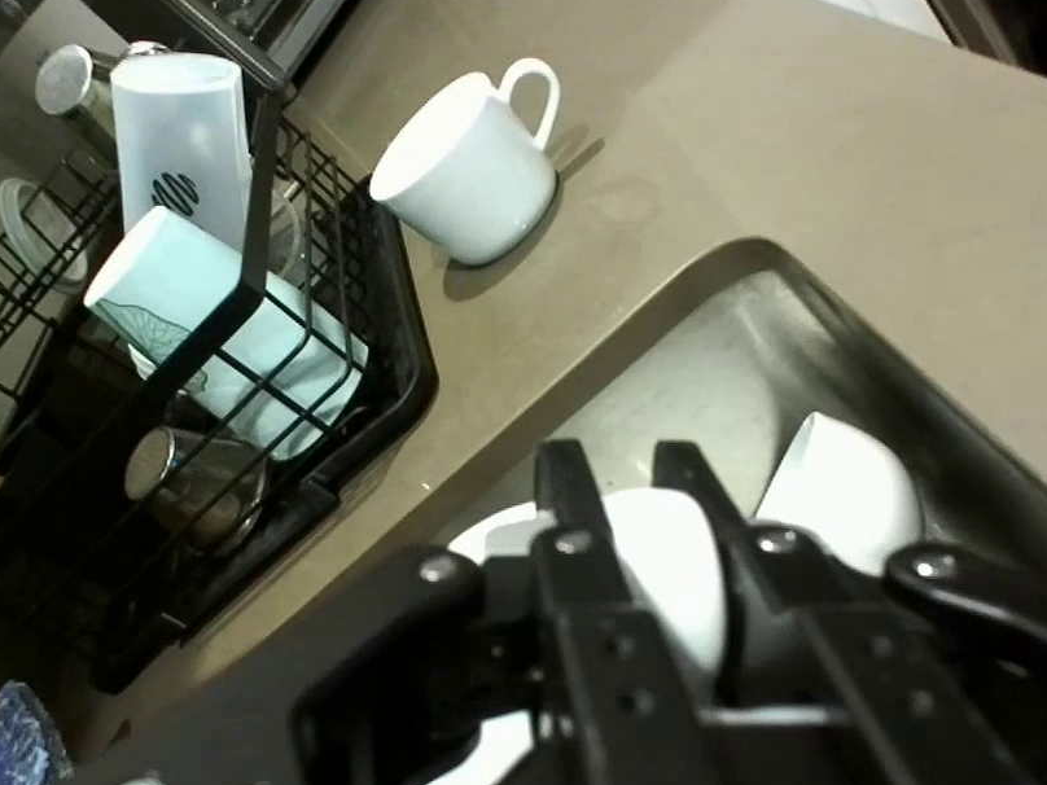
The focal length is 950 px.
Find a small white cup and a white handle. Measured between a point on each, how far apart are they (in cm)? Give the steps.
Small white cup: pixel (464, 180), depth ≈ 49.7 cm
White handle: pixel (528, 66), depth ≈ 51.2 cm
Difference in the image plane ≈ 7.3 cm
Depth difference = 51.2 − 49.7 = 1.5 cm
Distance = √(difference in the image plane² + depth difference²) = √(7.3² + 1.5²) = 7.5 cm
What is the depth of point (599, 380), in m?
0.418
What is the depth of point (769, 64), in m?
0.461
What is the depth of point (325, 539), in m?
0.484
